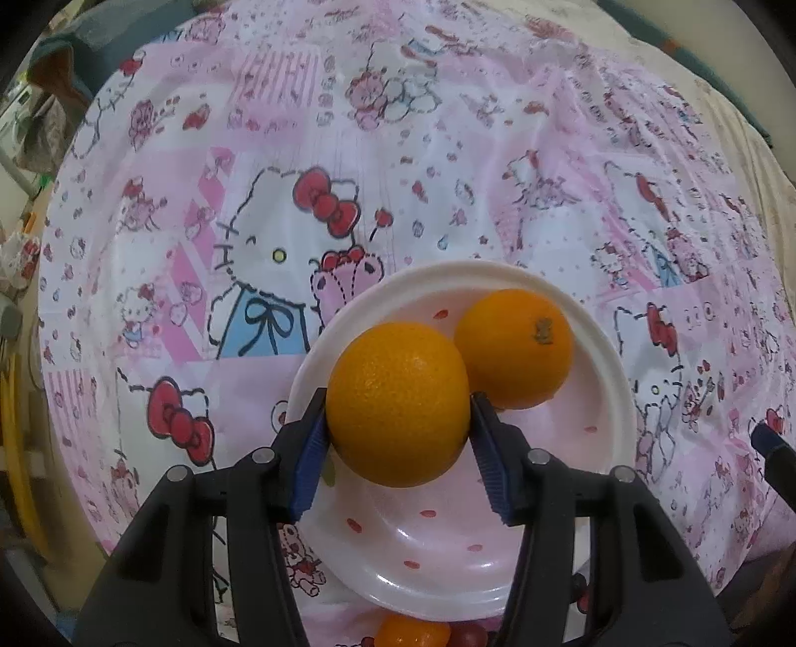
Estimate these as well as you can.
* **the pink plate or the orange located at (399, 391) nearer camera:** The orange.
* **the orange located at (399, 391) width estimate:** 5 cm.
